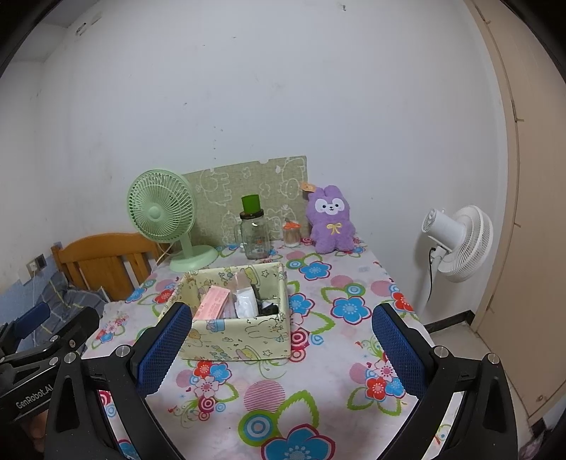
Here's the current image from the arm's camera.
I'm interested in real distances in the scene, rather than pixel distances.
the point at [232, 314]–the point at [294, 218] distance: 483 millimetres.
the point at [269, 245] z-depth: 653 millimetres.
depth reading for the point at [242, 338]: 284 millimetres.
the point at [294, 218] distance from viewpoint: 752 millimetres.
